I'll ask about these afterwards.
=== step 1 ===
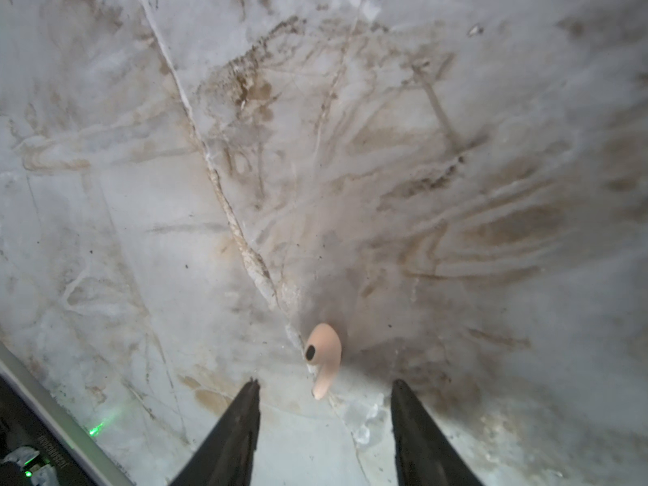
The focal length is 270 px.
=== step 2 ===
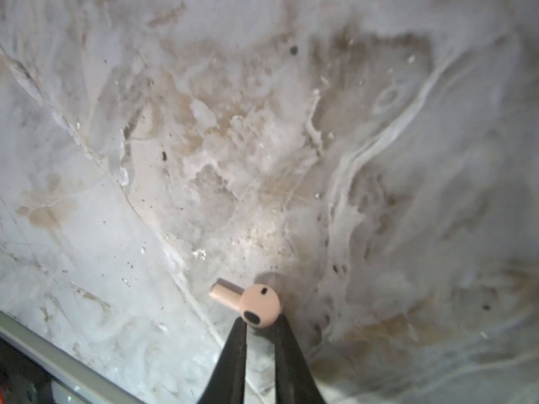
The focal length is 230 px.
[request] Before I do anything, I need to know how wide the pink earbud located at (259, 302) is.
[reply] 1.4 cm.
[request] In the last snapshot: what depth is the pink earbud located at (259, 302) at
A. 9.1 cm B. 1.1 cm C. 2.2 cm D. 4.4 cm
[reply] A
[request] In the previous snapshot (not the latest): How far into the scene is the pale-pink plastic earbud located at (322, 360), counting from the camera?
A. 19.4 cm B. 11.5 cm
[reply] B
